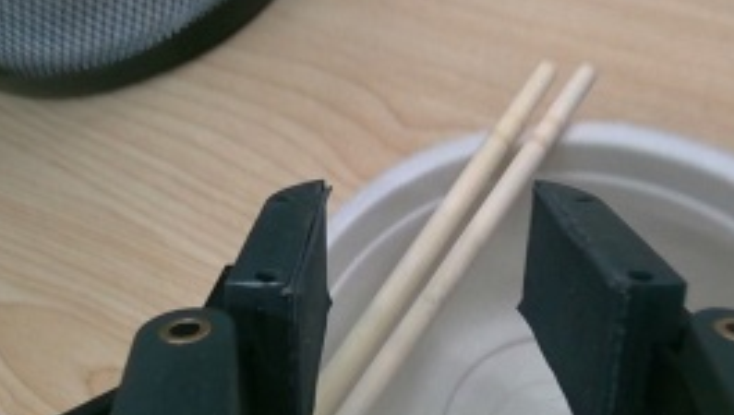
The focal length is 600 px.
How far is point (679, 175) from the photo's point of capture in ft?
0.436

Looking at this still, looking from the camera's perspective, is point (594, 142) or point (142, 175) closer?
point (594, 142)

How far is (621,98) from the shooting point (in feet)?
0.661

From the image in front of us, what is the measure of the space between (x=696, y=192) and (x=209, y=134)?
0.554 feet

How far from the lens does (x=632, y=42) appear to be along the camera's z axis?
213 mm

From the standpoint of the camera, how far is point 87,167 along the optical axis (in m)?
0.237

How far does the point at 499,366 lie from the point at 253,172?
110mm

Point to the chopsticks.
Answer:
(444, 255)

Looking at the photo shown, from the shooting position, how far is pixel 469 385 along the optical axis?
16.2 centimetres

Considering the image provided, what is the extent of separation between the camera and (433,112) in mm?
216

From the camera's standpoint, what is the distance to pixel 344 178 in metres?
0.208

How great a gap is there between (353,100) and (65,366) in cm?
13.3

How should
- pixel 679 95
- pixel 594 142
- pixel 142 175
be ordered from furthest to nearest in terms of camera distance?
1. pixel 142 175
2. pixel 679 95
3. pixel 594 142

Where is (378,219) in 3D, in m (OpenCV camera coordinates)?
(0.003, 0.003, 0.142)

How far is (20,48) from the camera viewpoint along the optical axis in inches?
9.21

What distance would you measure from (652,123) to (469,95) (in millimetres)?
62

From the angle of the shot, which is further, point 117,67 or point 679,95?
point 117,67

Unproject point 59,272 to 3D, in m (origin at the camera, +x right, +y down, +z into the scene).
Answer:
(-0.108, 0.023, 0.213)
